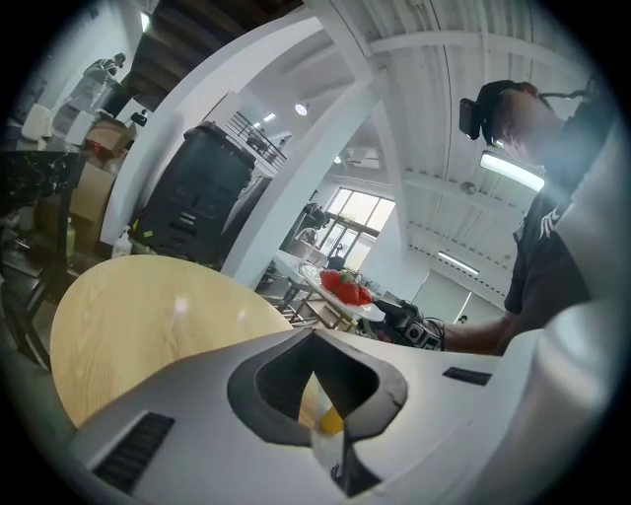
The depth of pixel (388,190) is 5.12 metres.
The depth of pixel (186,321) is 0.24 metres.
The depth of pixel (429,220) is 2.84 metres.
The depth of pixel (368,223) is 5.50 metres.
